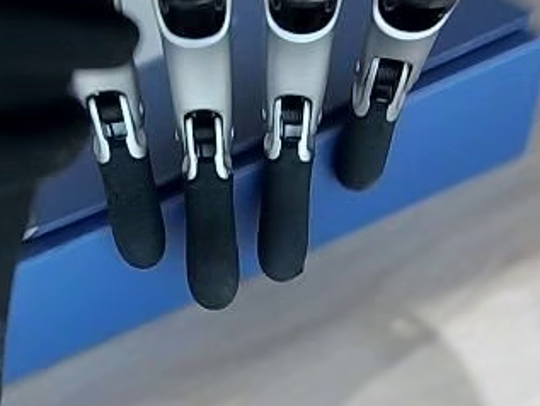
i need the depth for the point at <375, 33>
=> Its depth is about 146 mm.
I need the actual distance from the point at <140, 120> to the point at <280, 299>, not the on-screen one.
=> The distance is about 103 mm.
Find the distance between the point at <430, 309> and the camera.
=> 205 mm from the camera.
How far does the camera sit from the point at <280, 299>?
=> The point at <280, 299> sits about 217 mm away.
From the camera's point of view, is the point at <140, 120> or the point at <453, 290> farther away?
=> That's the point at <453, 290>.
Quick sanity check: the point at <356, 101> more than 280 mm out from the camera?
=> no
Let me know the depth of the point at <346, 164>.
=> It's roughly 185 mm from the lens.
